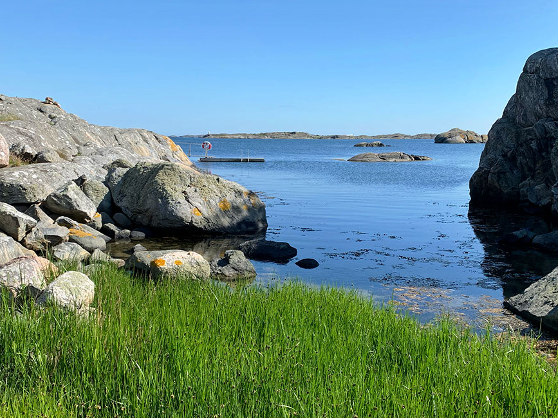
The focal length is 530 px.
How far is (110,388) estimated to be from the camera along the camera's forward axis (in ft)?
19.1

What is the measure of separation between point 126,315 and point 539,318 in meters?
8.70

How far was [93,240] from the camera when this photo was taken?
57.4ft

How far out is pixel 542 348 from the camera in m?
9.98

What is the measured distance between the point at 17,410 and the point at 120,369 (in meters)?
1.16

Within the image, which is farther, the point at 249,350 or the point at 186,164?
the point at 186,164

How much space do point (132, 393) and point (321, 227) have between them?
62.9ft

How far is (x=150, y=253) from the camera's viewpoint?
538 inches

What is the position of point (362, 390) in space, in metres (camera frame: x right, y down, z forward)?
(0.88, 1.91, 5.54)

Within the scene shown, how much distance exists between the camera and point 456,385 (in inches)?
232

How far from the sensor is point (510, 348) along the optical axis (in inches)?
285

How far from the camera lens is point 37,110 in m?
27.3

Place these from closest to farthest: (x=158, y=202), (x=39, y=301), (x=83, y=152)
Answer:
(x=39, y=301) → (x=158, y=202) → (x=83, y=152)

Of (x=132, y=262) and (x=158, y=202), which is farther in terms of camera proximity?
(x=158, y=202)

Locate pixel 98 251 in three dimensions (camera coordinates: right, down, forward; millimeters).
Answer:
(-4901, 1161, 14488)

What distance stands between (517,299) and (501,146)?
24083 mm

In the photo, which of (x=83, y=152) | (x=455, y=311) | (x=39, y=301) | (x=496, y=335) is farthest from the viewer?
(x=83, y=152)

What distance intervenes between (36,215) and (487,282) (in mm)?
13976

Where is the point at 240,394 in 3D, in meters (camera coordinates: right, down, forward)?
(-0.40, 1.91, 5.45)

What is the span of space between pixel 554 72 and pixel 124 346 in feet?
103

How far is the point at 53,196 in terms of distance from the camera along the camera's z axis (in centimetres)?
1851

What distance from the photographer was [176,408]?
5353 millimetres

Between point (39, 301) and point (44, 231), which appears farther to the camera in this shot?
point (44, 231)
